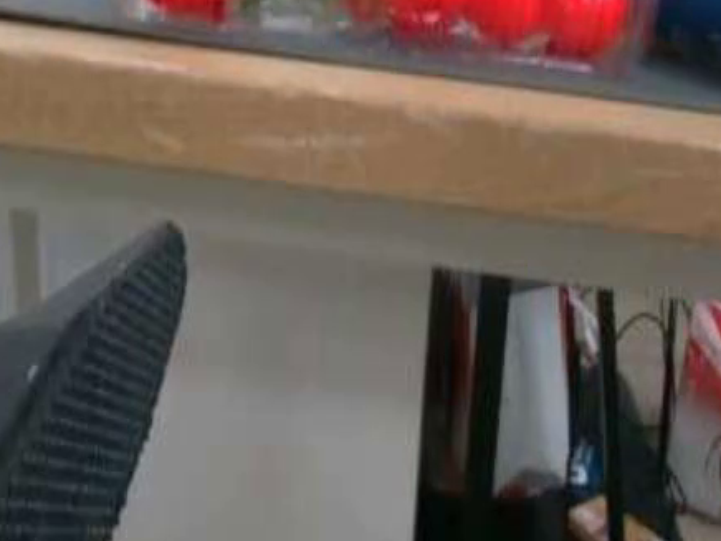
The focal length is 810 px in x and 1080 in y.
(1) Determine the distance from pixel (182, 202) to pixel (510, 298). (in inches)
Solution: 36.8 inches
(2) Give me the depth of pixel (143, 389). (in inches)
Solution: 4.3 inches
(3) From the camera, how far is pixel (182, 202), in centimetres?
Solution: 23.3 centimetres
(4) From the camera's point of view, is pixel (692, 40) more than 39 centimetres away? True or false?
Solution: false
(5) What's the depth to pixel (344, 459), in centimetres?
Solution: 98.1 centimetres
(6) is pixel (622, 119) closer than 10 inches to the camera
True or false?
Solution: true
